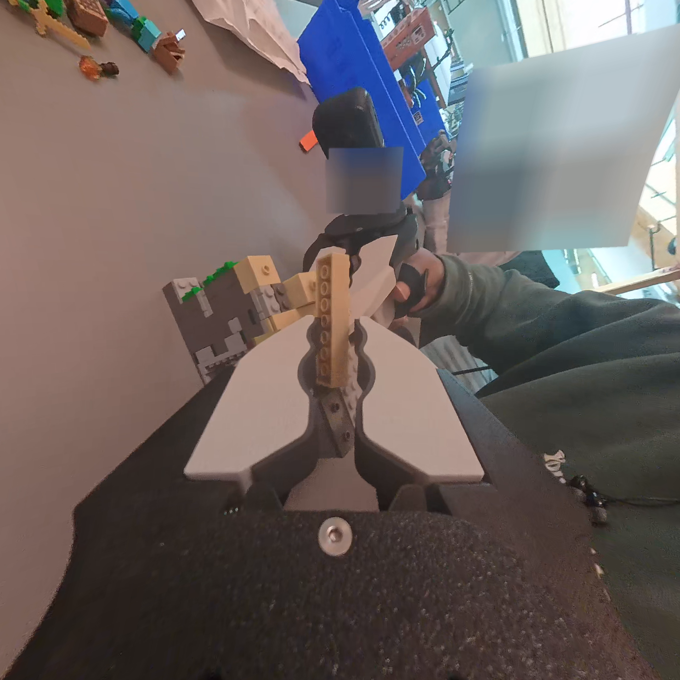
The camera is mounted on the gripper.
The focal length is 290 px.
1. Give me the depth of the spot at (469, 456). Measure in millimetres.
67mm.
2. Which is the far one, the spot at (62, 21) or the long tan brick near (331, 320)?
I'd go with the spot at (62, 21).
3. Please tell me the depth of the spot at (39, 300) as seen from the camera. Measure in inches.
It's roughly 5.6in from the lens.
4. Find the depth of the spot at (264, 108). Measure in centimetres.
34.2cm.
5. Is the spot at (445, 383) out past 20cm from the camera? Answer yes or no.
No
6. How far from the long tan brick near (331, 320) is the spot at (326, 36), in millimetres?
Approximately 510mm.
